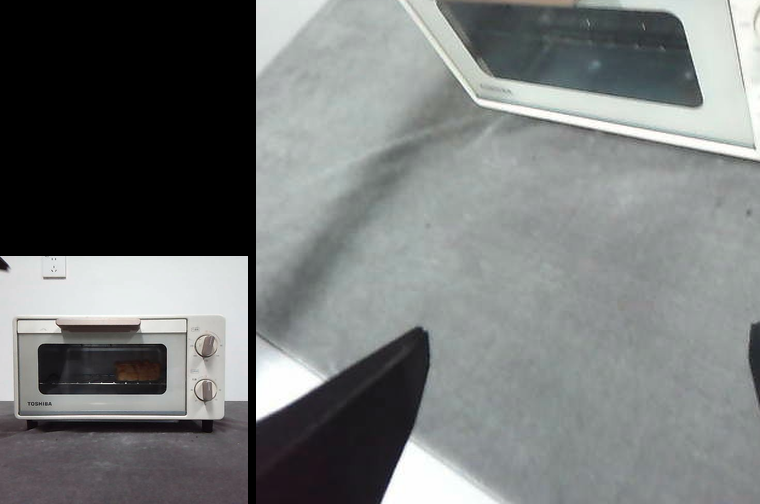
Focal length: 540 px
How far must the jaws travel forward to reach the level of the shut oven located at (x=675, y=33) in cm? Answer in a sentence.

To be level with the shut oven located at (x=675, y=33), the gripper must still advance 25.6 cm.

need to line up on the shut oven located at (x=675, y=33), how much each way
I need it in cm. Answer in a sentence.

The lateral and vertical move bringing the gripper in line with the shut oven located at (x=675, y=33) is 5.5 cm right and 5.3 cm up.

